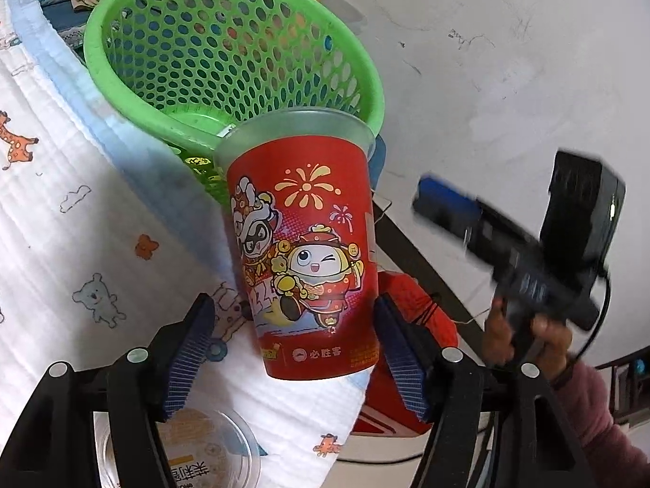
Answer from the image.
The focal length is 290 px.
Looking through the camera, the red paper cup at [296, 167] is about 11.8 cm away.
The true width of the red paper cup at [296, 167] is 6.0 cm.
